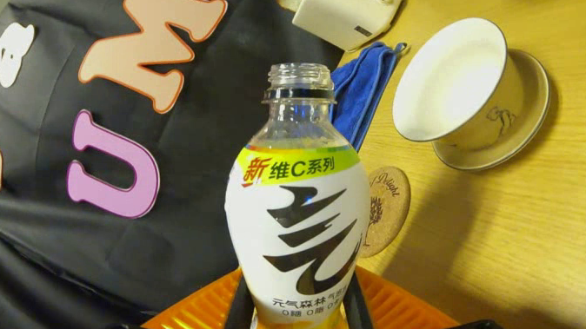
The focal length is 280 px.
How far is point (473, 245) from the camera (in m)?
0.110
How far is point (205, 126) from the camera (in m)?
0.619
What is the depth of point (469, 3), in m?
0.199
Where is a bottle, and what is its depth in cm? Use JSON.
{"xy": [297, 187], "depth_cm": 8.2}
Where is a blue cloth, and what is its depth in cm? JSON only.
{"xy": [359, 78], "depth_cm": 31.4}
